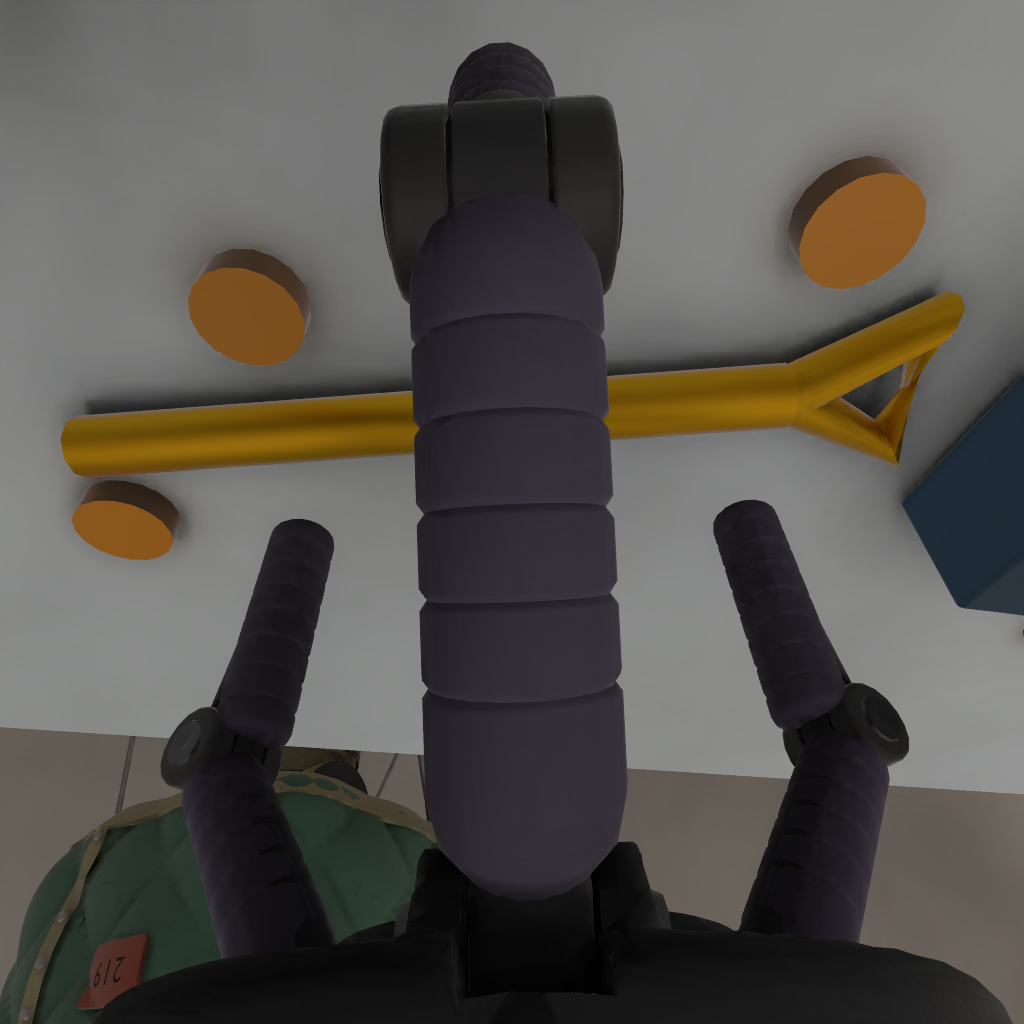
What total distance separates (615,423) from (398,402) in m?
0.05

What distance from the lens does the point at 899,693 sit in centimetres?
31.0

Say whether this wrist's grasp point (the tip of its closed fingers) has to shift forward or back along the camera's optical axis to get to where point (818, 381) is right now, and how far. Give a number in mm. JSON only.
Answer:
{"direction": "forward", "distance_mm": 29}

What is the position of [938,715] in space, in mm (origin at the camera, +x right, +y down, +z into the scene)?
(206, 98, 329)

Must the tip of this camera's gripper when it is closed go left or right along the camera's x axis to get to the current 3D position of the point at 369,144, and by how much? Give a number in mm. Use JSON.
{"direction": "left", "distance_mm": 29}

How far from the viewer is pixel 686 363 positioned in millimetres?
171

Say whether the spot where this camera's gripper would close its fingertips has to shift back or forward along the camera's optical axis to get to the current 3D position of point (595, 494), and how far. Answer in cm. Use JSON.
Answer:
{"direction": "back", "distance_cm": 8.8}

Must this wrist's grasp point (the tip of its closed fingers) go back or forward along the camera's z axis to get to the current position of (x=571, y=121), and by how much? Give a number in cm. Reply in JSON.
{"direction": "back", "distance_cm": 8.7}

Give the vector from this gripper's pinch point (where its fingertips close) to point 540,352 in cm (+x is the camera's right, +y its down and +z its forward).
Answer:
(0.1, 0.6, -9.0)

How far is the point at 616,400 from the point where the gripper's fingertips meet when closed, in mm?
41

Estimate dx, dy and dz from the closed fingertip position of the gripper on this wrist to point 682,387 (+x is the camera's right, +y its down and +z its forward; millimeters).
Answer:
(40, -14, 32)

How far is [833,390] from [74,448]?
0.607 ft

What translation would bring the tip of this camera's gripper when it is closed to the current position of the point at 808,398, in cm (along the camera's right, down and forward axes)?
(6.9, -1.1, 3.0)

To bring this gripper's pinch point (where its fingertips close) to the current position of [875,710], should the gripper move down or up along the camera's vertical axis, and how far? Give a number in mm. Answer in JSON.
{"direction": "down", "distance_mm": 50}

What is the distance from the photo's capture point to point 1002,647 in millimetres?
281

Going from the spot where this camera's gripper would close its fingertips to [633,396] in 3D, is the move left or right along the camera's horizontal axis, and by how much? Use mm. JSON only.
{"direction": "right", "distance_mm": 28}

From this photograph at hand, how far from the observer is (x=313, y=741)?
333 millimetres

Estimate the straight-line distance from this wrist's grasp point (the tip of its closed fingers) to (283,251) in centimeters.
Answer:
6.6

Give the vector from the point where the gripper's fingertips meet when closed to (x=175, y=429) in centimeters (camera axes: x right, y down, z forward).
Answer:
(-8.4, -0.4, 3.6)
